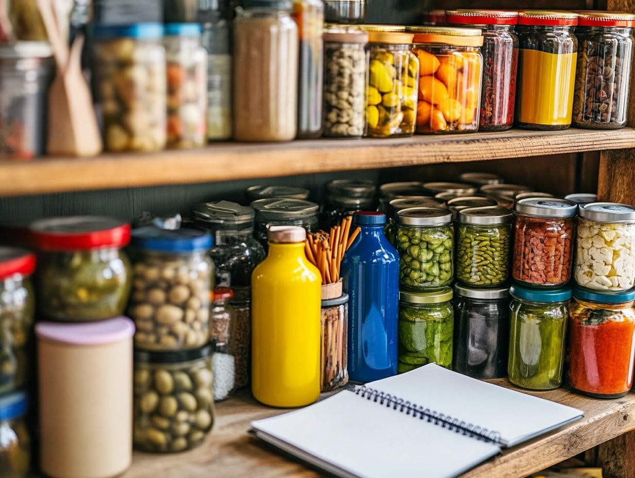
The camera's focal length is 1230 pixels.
Prompt: closest to cam between the jar of nuts at pixel x=171, y=289 and the blue glass bottle at pixel x=372, y=300?
Response: jar of nuts

Prompt: Find the distance between the yellow glass bottle at pixel x=286, y=322 and the glass jar at pixel x=186, y=85. [m]
Response: 0.30

Prompt: What's the depth of the yellow glass bottle at pixel x=286, y=322 in this frame (m)?
Response: 1.31

Prompt: Taking the glass jar at pixel x=186, y=85 as the closer one, how much farther is the point at x=514, y=165 (m)?
Response: 0.53

Prompt: How far is the jar of dried red chili at pixel x=495, y=63 from where the picture was taken (m)?
Response: 1.42

Prompt: Report the depth value at the point at x=541, y=342. [m]
Response: 1.44

